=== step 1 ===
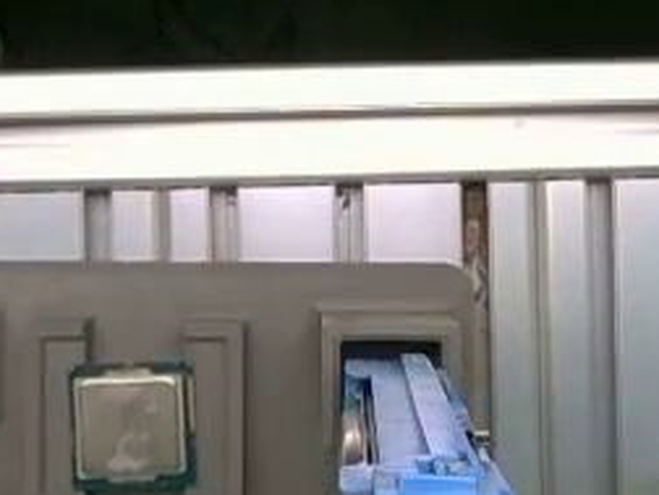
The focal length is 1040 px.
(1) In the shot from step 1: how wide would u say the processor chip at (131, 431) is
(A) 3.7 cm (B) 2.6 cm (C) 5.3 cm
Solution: A
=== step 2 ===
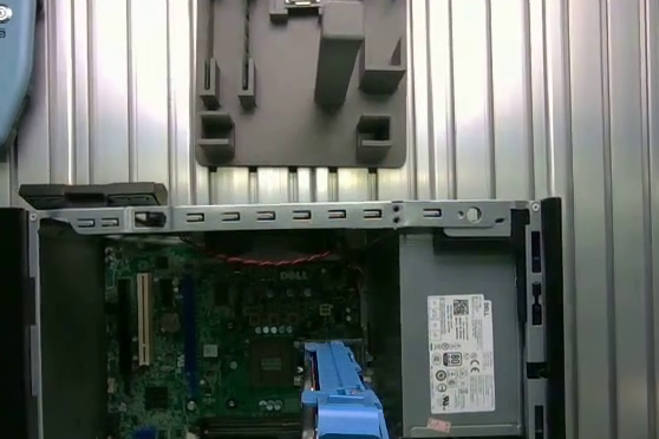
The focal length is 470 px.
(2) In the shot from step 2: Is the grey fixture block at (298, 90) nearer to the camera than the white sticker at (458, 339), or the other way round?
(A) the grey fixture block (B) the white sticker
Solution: B
